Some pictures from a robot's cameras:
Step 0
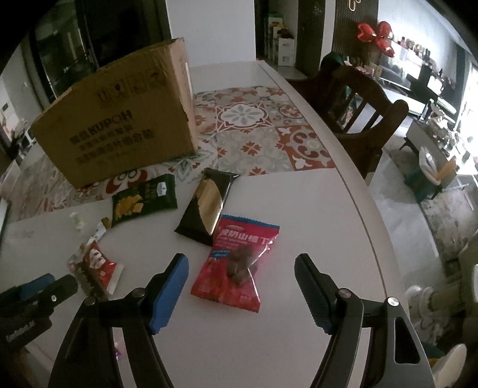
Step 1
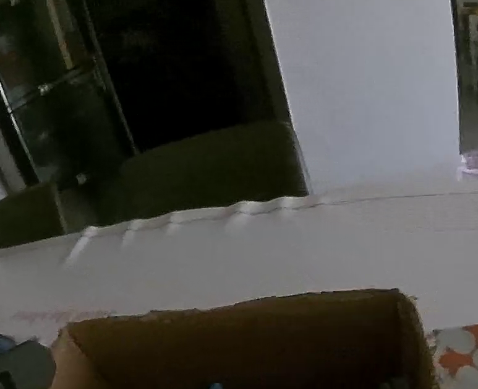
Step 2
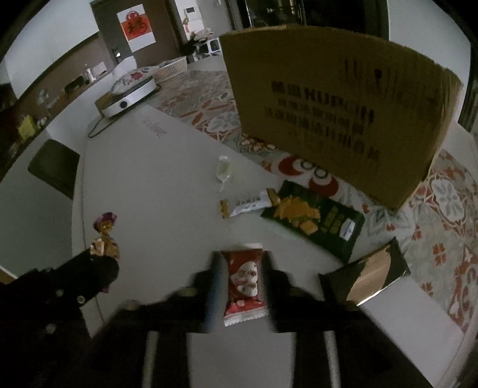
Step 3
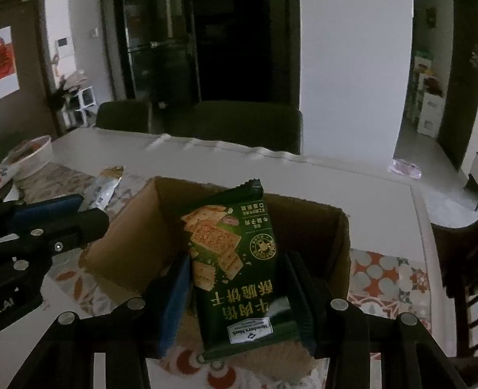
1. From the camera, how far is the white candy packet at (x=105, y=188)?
Close to 0.137 m.
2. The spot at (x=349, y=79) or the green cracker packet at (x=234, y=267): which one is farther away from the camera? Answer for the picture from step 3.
The spot at (x=349, y=79) sits farther back.
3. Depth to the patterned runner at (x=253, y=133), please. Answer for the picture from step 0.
I'd say 0.255 m.
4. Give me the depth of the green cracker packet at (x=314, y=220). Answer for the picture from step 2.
Approximately 0.151 m.
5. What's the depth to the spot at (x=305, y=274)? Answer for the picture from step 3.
0.094 m, roughly.
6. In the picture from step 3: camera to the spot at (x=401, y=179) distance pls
I'd estimate 0.528 m.
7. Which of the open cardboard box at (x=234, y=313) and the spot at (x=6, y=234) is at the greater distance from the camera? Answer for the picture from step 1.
The spot at (x=6, y=234).
